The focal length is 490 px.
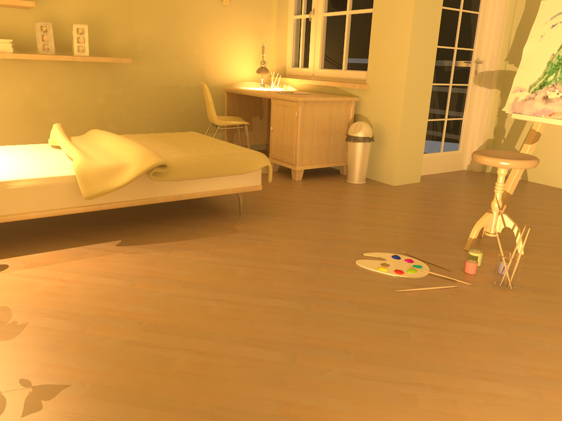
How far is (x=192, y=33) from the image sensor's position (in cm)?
494

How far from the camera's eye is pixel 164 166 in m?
2.72

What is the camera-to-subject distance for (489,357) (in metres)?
1.76

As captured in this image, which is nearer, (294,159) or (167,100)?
(294,159)

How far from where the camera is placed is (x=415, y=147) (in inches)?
169

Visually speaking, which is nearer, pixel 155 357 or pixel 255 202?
pixel 155 357

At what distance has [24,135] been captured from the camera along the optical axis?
4326mm

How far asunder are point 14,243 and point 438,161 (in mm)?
3784

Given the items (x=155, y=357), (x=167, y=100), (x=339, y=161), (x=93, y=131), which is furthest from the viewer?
(x=167, y=100)

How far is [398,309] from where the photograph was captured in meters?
2.07

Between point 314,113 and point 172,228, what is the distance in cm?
188

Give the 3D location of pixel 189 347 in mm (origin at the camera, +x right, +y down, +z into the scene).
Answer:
(-329, 490, 1741)

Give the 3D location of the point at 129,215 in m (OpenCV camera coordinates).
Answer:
(-0.99, 0.03, 3.17)

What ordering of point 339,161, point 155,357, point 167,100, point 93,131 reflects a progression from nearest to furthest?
point 155,357 < point 93,131 < point 339,161 < point 167,100

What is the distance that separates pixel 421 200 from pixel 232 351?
252cm

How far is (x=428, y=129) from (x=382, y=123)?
0.63 meters

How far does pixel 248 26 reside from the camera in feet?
17.3

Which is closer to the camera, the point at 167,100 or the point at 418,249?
the point at 418,249

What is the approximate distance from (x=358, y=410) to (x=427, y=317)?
69cm

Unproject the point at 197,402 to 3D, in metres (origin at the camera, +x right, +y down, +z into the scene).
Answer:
(-0.25, 0.58, 1.46)

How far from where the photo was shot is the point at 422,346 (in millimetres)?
1811

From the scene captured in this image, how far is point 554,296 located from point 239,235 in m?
1.66

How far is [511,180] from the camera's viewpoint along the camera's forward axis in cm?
319
